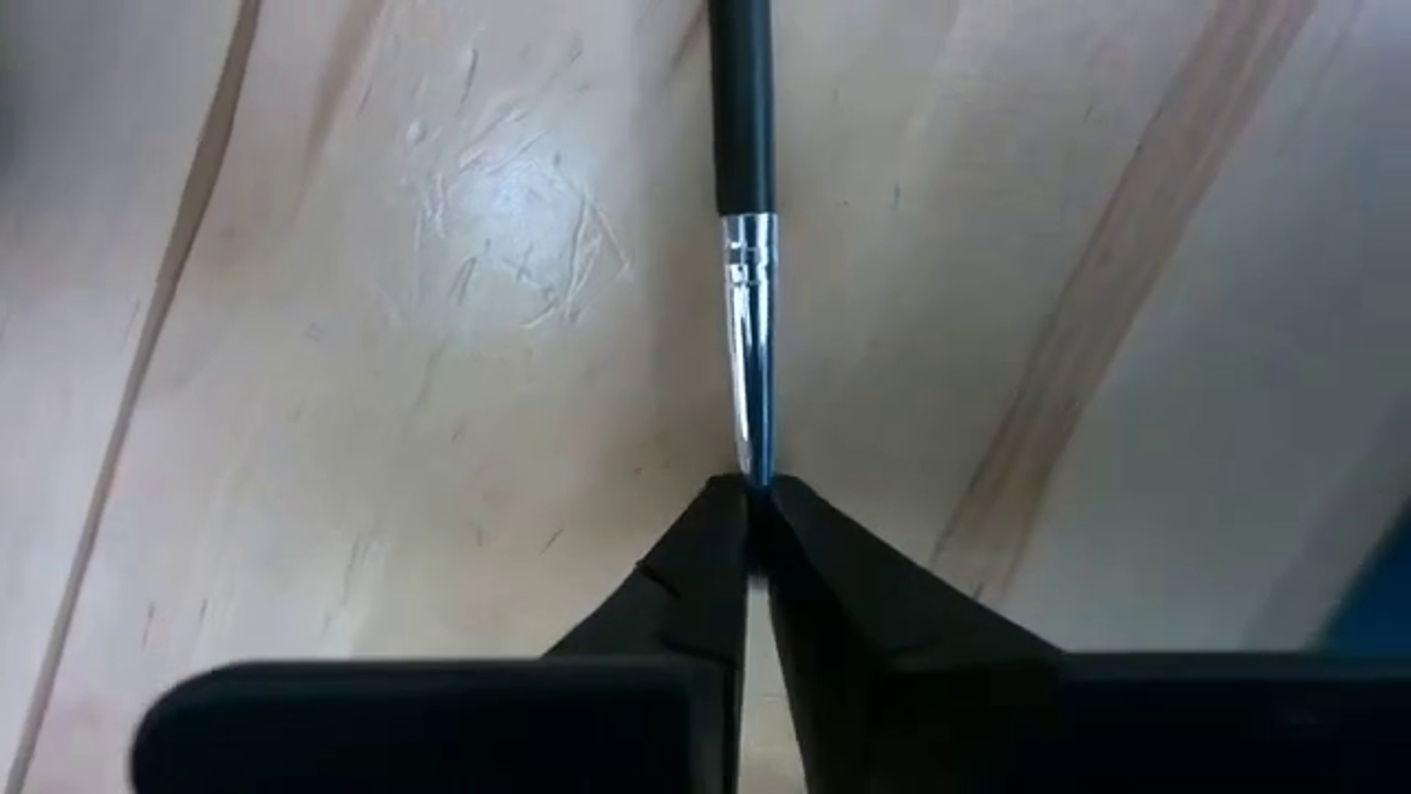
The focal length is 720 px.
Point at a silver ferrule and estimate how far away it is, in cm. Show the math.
Pixel: (752, 230)
Opposite edges: (749, 215), (749, 484)
Size in pixels = 484 - 215 = 269 px
Real size ≈ 3.7 cm
Depth = focal length * real size / size in pixels = 720 * 3.7 / 269 = 9.9 cm
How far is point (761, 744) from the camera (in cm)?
11.5
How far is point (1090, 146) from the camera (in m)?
0.10
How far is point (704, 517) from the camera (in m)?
0.09
